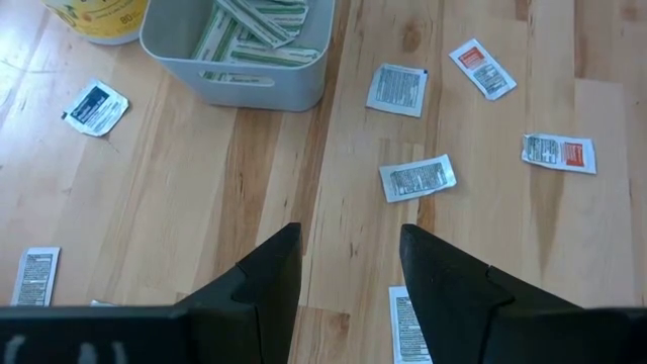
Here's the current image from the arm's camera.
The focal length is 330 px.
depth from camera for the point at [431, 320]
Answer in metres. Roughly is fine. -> 0.08 m.
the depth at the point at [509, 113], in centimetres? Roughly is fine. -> 30 cm.
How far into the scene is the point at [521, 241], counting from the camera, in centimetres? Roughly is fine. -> 27 cm.
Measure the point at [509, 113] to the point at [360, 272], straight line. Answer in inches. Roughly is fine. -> 8 in.
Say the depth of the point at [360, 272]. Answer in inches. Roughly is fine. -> 11 in.
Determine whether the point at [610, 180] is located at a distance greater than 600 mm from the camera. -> No.
